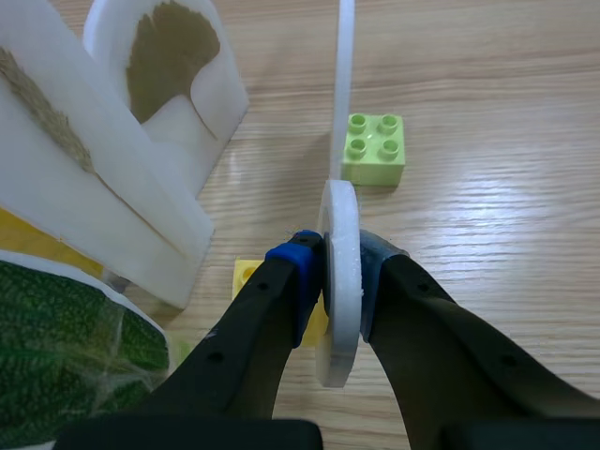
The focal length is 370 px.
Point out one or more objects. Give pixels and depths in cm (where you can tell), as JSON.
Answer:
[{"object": "white leaf card", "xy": [337, 342], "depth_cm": 11.9}, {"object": "ginkgo card", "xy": [173, 66], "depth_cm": 15.9}, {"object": "yellow brick", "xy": [245, 277]}, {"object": "lime brick", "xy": [373, 151], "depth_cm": 18.3}]

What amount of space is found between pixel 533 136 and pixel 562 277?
0.263 feet

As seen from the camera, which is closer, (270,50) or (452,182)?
(452,182)

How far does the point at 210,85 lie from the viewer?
187mm

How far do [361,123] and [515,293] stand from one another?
11.0cm

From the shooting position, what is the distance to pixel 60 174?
103mm

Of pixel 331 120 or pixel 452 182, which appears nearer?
pixel 452 182

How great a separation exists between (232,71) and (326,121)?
6.0cm

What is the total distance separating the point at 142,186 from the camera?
0.136 metres

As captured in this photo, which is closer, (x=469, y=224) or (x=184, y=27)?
(x=184, y=27)

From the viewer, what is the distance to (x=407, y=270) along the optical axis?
12.1 cm

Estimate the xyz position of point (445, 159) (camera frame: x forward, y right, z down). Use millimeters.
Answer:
(199, 77, -40)

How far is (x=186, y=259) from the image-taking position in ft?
0.574

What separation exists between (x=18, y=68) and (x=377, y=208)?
0.151m

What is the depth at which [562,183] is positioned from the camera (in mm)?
185

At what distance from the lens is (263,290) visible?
0.361 feet

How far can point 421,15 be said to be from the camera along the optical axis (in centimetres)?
24.9

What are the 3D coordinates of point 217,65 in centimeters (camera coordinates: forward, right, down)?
(18.9, -4.4, -8.7)
